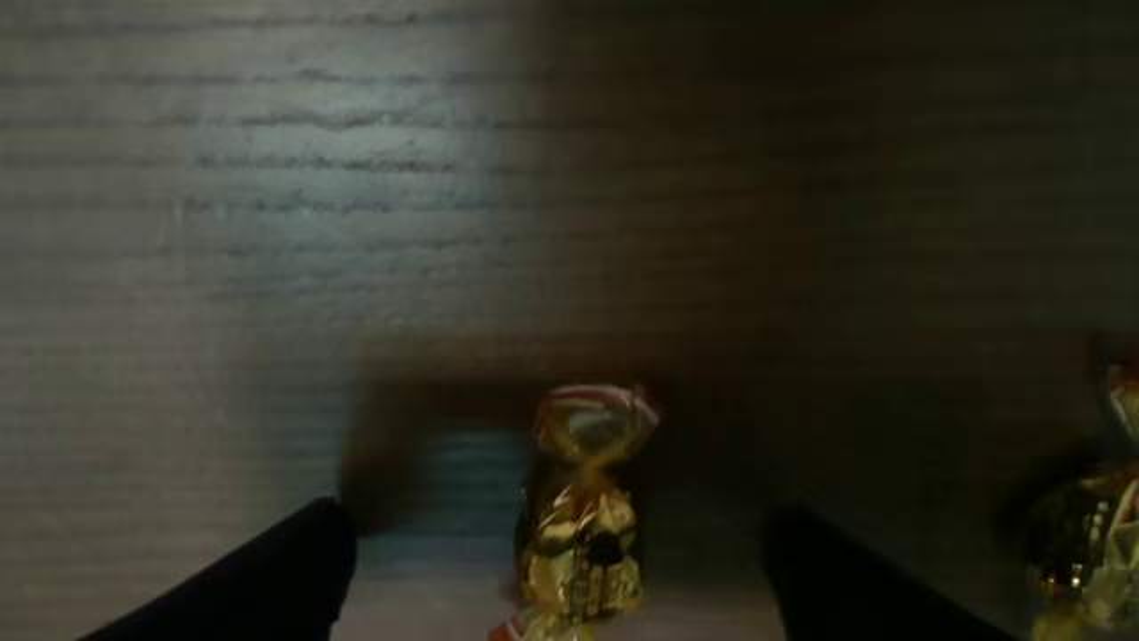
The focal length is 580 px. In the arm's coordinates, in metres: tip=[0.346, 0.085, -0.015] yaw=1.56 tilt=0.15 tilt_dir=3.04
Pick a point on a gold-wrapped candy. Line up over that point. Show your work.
Gold-wrapped candy: at (584, 517)
Where the gripper would land: (568, 505)
Error right in the picture ≈ 0.002 m
Error up in the picture ≈ 0.009 m (measured in the arm's xy plane; from this camera angle, the point appears below the landing spot)
Picture right, in the arm's axes = (cos(yaw), sin(yaw)) = (cos(1.56), sin(1.56)) = (0.011, 1.000)
Picture up, in the arm's axes = (-sin(yaw), cos(yaw)) = (-1.000, 0.011)
Move = error right × picture right + error up × picture up = 0.002 × (0.011, 1.000) + 0.009 × (-1.000, 0.011) = (-0.009, 0.002) m
New position = tip + move = (0.346, 0.085) + (-0.009, 0.002) = (0.337, 0.087) m
Length of the move = √((-0.009)² + 0.002²) = 0.009 m
Lined up before moving (within 0.02 m)? 0.009 < 0.02, so yes
